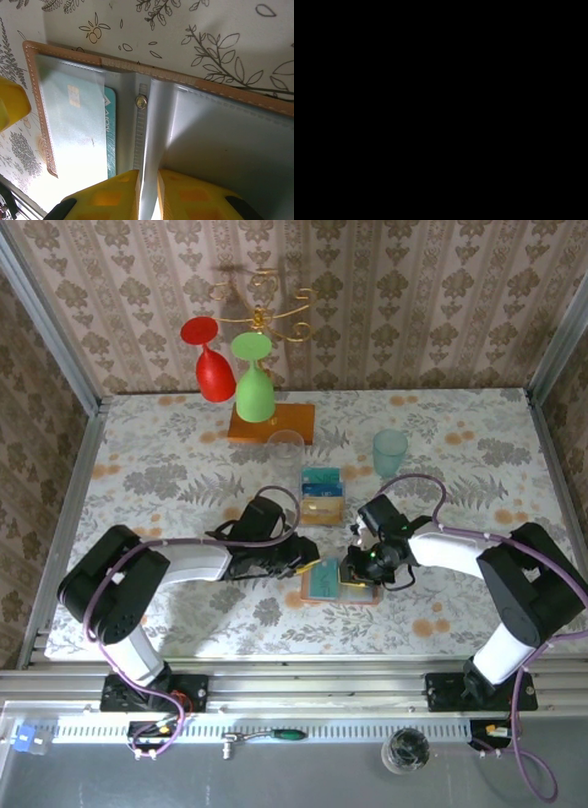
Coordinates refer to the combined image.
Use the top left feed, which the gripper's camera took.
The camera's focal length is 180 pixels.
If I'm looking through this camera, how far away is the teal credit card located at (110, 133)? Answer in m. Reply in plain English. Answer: The teal credit card located at (110, 133) lies at roughly 0.087 m from the camera.
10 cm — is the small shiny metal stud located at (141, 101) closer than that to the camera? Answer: yep
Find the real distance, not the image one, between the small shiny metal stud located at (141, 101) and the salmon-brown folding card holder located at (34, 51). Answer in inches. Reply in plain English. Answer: Going straight from the small shiny metal stud located at (141, 101) to the salmon-brown folding card holder located at (34, 51) covers 3.0 in.
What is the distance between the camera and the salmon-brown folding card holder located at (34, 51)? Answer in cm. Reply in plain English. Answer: The camera sees the salmon-brown folding card holder located at (34, 51) at a depth of 10.6 cm.
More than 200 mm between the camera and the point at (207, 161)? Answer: nope
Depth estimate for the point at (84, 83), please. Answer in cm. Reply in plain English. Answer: The distance between the lens and the point at (84, 83) is 8.4 cm.
